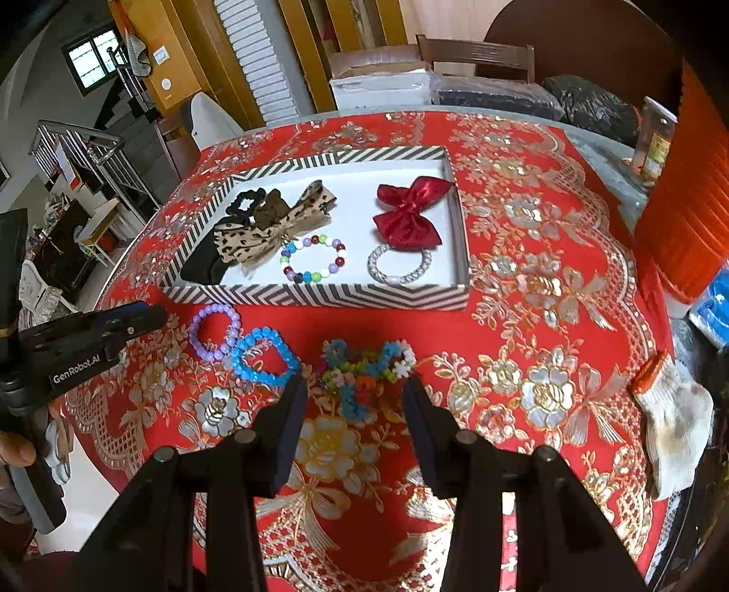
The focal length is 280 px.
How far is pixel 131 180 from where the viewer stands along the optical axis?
5.265ft

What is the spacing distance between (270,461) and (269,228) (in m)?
0.271

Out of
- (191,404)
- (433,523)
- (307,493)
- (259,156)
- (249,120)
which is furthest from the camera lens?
(249,120)

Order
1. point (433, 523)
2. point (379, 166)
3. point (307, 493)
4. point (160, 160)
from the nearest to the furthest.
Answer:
point (433, 523) → point (307, 493) → point (379, 166) → point (160, 160)

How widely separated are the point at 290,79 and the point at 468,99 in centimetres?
83.6

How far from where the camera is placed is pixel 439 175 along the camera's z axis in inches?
12.65

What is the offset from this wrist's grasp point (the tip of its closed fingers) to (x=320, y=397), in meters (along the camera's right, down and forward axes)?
(-0.026, 0.030, 0.080)

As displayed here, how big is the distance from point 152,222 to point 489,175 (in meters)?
0.646

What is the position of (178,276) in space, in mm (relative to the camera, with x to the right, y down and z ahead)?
(-219, -44, 303)

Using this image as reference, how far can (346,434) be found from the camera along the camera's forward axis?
0.621ft

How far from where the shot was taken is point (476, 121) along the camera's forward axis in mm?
405

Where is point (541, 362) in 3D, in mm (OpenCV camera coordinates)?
(149, 40, 181)

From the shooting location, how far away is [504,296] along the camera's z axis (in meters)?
0.218

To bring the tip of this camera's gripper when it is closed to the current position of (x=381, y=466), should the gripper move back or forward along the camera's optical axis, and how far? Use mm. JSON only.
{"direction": "forward", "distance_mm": 43}

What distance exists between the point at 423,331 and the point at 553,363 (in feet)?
0.376

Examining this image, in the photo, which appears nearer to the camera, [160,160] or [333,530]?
[333,530]

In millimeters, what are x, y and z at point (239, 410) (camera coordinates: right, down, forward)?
(-97, 85, 217)

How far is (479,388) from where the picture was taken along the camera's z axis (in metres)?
0.185

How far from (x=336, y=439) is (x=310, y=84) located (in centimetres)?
122.7

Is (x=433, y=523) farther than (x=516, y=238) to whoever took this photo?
No

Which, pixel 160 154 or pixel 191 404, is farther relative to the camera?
pixel 160 154

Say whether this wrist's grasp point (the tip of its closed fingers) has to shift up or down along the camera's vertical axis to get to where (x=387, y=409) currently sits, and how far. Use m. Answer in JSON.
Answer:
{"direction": "down", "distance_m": 0.034}

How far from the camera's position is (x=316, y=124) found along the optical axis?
19.76 inches

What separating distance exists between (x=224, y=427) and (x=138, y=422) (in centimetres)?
13.3

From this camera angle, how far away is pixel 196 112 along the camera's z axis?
2.755ft

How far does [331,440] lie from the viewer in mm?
189

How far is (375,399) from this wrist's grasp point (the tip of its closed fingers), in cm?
7.6
